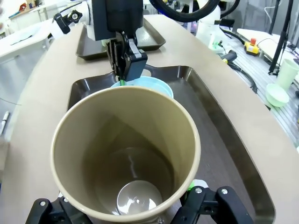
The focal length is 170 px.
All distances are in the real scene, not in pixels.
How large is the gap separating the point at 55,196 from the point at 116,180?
11.9 centimetres

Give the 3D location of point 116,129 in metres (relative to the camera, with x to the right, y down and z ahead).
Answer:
(-0.028, 0.014, 0.164)

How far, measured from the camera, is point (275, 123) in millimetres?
307

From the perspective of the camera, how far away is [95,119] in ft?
0.474

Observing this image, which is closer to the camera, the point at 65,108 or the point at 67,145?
the point at 67,145

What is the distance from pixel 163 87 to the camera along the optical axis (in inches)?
11.51

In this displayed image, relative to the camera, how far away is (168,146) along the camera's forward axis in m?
0.155

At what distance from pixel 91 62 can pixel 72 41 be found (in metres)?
0.240

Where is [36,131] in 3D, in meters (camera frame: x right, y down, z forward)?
(-0.228, 0.031, 0.304)

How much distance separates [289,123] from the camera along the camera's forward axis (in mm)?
483

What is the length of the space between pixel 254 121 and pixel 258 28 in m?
3.436

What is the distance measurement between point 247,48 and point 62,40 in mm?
997

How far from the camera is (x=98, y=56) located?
476 millimetres

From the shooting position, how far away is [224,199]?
0.293 ft

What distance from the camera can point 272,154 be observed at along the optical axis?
257mm

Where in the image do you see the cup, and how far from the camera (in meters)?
[126, 154], 0.188 meters

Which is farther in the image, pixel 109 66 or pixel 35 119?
pixel 109 66

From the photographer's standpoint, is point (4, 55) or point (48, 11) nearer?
point (4, 55)
